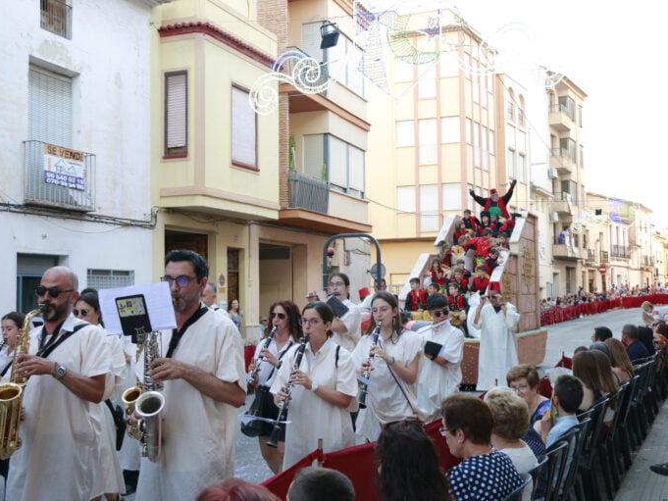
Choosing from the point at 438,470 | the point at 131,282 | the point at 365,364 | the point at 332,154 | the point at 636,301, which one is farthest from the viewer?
the point at 636,301

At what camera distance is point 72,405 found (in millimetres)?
4458

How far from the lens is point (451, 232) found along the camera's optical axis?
1994 centimetres

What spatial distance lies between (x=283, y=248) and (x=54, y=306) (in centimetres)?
2056

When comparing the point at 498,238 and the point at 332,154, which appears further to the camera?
the point at 332,154

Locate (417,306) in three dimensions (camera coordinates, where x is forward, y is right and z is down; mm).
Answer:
(16122, 1770, 1187)

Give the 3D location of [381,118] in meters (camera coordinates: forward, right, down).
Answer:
(40.42, 2.51, -7.05)

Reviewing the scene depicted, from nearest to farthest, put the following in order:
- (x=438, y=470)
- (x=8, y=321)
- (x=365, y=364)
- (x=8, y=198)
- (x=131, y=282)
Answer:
(x=438, y=470) < (x=365, y=364) < (x=8, y=321) < (x=8, y=198) < (x=131, y=282)

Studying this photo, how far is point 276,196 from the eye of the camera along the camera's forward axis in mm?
21259

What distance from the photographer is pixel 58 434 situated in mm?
4371

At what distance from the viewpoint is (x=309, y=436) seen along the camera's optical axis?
5596 mm

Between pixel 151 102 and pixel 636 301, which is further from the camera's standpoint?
pixel 636 301

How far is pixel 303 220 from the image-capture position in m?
22.6

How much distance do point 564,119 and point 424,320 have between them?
1804 inches

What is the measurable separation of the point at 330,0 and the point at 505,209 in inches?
368

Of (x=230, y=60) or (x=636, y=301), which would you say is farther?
(x=636, y=301)

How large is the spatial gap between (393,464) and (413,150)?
122 ft

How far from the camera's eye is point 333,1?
2427 centimetres

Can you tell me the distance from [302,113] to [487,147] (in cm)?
1993

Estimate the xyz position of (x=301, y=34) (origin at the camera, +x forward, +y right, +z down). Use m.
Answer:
(24.24, -1.04, -6.90)

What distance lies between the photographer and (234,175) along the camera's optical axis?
63.2 ft

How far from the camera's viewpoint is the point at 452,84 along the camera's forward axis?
38813 mm

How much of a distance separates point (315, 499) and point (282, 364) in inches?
118
